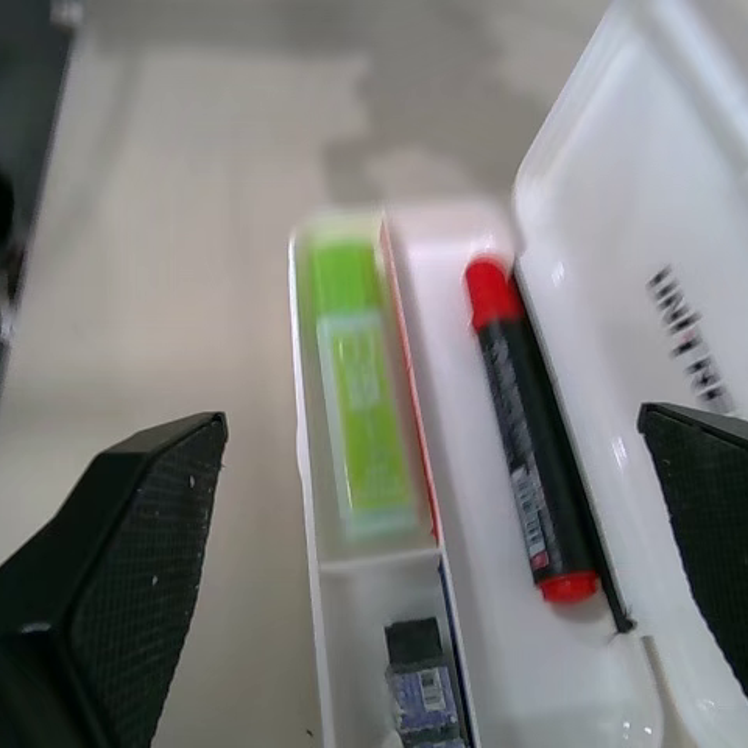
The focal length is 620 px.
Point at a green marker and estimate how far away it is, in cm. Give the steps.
Location: (362, 416)
Opposite edges: (325, 392), (388, 382)
Size in the image = sqrt((388 - 325)^2 + (392 - 382)^2) = 64 px
Actual size: about 2.1 cm
Depth = focal length * actual size / size in the image = 620 * 2.1 / 64 = 20.3 cm
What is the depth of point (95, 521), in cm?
6.4
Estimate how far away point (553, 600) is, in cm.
17.0
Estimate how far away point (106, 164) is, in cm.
26.8
